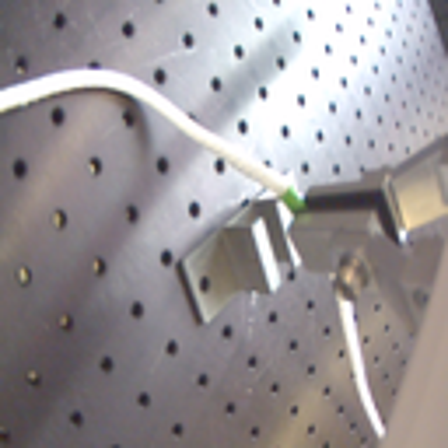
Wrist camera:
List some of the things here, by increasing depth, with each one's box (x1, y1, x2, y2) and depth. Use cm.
white cable: [0, 70, 290, 196]; 13.9 cm
metal bracket: [182, 200, 298, 322]; 18.4 cm

